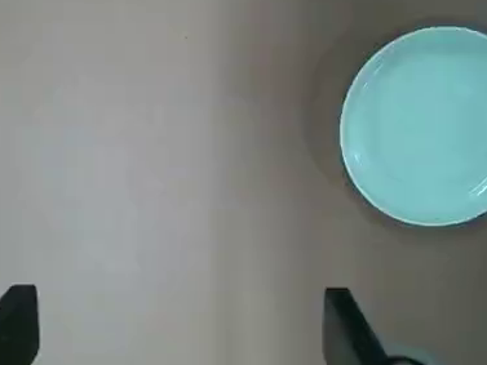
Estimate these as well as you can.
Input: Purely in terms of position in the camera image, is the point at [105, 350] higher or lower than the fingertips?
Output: lower
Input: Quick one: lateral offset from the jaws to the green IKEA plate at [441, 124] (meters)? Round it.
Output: 0.24 m right
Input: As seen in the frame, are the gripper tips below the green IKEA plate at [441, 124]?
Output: yes
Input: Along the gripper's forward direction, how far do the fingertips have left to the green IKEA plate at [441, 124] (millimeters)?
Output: 363 mm
